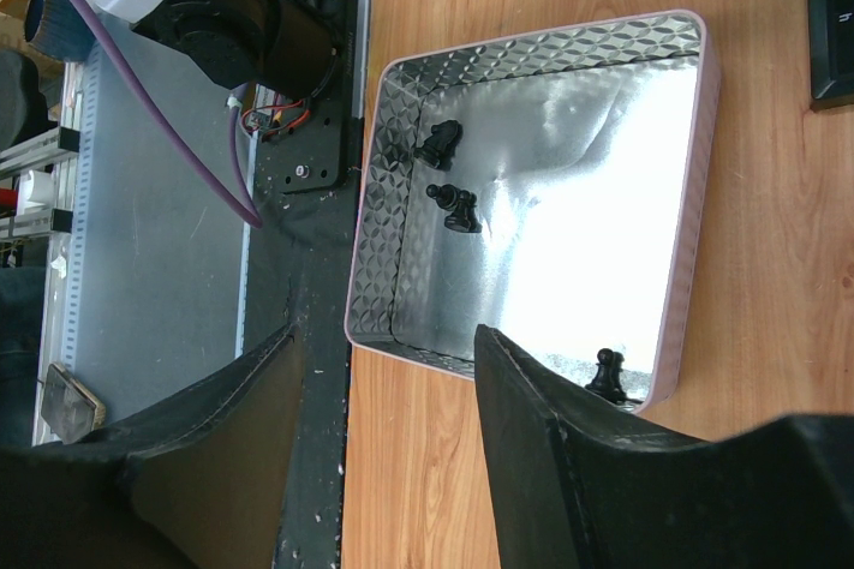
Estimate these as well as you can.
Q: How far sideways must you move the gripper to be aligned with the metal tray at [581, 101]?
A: right by 0.111m
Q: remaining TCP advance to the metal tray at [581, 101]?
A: 0.170m
